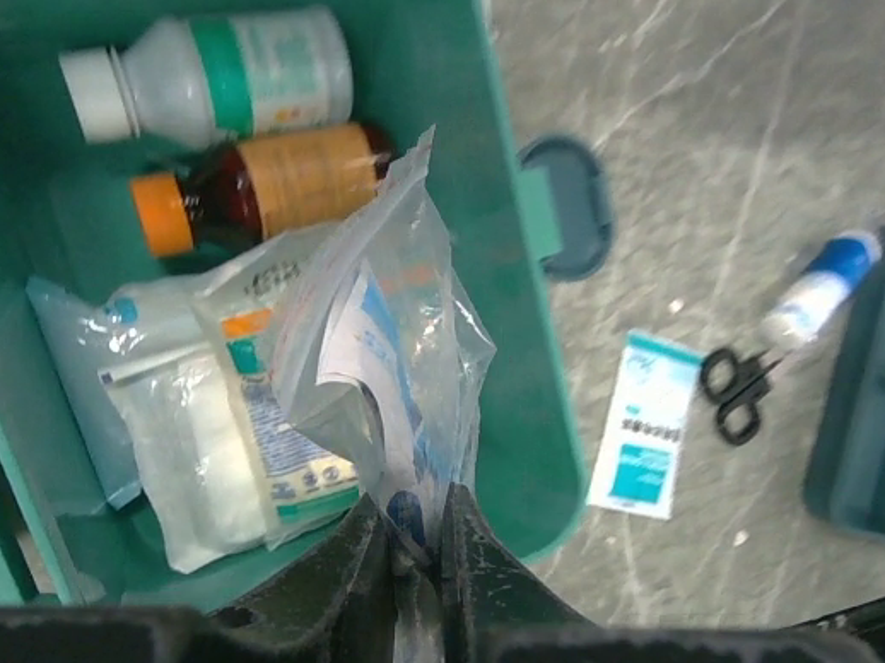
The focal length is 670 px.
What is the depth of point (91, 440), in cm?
24.6
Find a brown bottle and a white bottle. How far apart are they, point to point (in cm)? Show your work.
Brown bottle: at (267, 187), depth ~ 24.7 cm
White bottle: at (205, 81), depth ~ 23.6 cm
Difference across the image ~ 3.9 cm
Depth difference = 24.7 - 23.6 = 1.1 cm
Total distance = sqrt(difference across the image**2 + depth difference**2) = sqrt(3.9**2 + 1.1**2) = 4.1 cm
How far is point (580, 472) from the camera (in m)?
0.224
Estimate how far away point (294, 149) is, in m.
0.254
